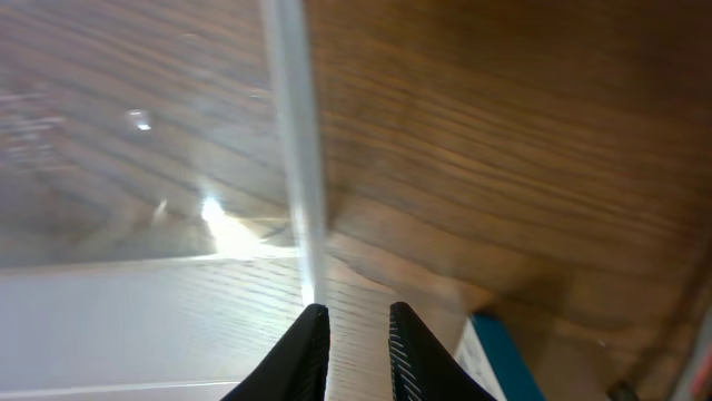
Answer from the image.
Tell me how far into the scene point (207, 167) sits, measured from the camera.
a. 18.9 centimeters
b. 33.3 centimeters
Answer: a
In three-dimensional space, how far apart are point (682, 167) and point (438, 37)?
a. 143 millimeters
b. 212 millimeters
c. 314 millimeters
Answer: a
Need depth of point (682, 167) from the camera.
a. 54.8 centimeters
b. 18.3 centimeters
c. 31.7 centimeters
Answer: b
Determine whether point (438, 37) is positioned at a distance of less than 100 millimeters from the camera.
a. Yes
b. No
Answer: b
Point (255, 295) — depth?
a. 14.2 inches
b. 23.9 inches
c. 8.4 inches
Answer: c
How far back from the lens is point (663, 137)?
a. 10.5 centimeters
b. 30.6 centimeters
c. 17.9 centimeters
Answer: c
